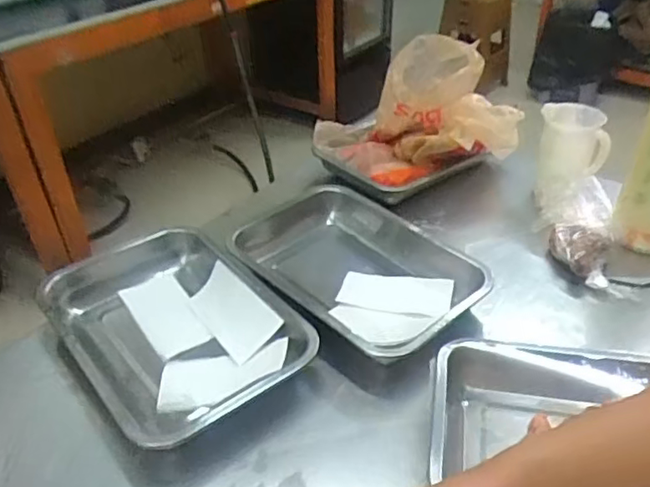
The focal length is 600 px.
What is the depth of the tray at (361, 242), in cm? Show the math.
Edges: (277, 206), (444, 328)
Physical size ≈ 26.9 cm
Size in pixels = √((444 − 277)² + (328 − 206)²) = 207 px
Depth = focal length × physical size / size in pixels = 600 × 26.9 / 207 = 78.0 cm
